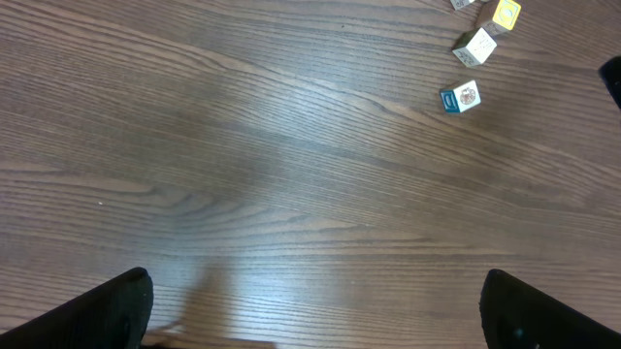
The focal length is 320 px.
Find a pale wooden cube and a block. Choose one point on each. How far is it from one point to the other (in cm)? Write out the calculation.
Pale wooden cube: at (497, 20), depth ≈ 36.6 cm
Block: at (460, 96), depth ≈ 37.5 cm
Gap in the image plane ≈ 9.6 cm
Depth gap = 37.5 - 36.6 = 0.9 cm
Straight-line distance = sqrt(gap in the image plane^2 + depth gap^2) = sqrt(9.6^2 + 0.9^2) = 9.6 cm
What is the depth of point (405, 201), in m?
0.42
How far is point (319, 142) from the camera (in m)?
0.38
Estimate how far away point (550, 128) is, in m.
0.44
